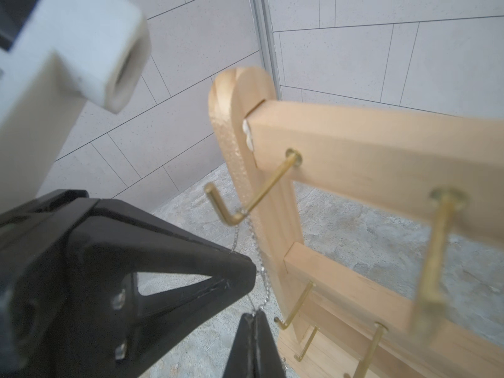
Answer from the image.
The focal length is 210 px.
What move in the plane at right angles to the fingers makes the tool tip face the gold hook at pixel [293, 160] head-on?
1 centimetre to the right, 7 centimetres up
What's the z-distance of the gold hook at pixel [293, 160] from the camera?
7 centimetres
